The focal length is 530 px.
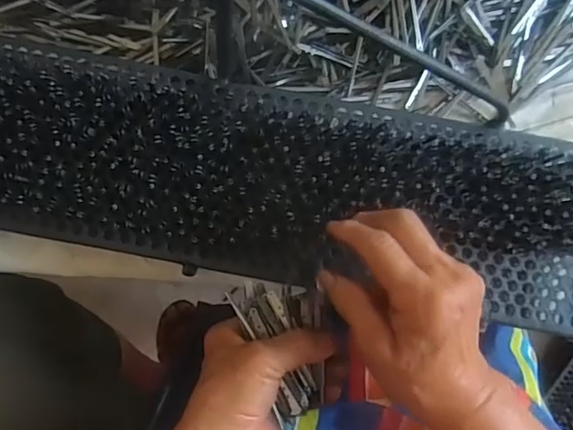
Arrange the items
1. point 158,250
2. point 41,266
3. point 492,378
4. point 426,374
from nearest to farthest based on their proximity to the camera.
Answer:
point 426,374
point 492,378
point 158,250
point 41,266

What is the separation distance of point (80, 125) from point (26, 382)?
228mm

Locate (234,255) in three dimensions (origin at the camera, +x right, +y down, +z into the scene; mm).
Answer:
(-39, 29, 383)

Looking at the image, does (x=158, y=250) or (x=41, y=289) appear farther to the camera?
(x=41, y=289)

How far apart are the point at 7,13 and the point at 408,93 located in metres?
0.364

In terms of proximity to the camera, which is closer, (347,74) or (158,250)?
(158,250)

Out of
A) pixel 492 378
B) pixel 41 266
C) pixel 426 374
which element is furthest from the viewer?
pixel 41 266

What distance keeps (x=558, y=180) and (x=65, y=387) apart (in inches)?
17.29

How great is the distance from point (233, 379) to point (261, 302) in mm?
56

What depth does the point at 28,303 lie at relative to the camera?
0.446m

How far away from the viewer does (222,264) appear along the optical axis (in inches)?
15.08

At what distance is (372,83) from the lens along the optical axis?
47.6cm

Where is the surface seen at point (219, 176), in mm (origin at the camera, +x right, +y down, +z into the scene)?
(-51, -28, 384)

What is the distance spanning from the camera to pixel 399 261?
0.302 meters

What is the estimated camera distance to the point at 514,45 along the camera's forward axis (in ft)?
1.584

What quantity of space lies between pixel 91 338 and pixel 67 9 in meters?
0.312

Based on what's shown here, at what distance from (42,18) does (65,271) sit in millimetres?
222

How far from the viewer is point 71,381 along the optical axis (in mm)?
467

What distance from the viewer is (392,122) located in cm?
40.6

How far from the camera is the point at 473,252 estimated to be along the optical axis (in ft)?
1.325

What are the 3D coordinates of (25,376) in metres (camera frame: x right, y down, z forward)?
(-0.223, 0.137, 0.432)

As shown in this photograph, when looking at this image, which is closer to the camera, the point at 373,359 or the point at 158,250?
the point at 373,359

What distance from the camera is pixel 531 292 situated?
0.407 meters
